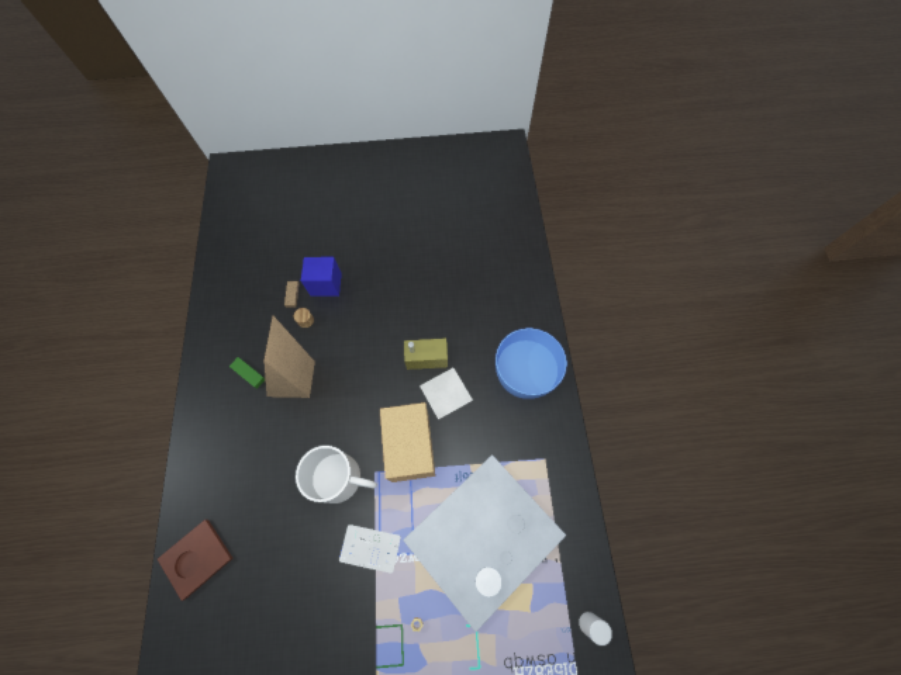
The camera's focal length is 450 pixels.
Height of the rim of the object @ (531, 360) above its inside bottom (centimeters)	4
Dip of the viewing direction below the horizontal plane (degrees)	68
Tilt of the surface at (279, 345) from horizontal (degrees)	90
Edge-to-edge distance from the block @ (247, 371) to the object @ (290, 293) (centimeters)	13
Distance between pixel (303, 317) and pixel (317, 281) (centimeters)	7
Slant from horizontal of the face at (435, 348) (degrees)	0
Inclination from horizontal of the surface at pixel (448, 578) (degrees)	0
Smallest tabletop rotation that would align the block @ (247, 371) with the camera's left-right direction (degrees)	37
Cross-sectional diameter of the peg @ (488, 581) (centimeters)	4
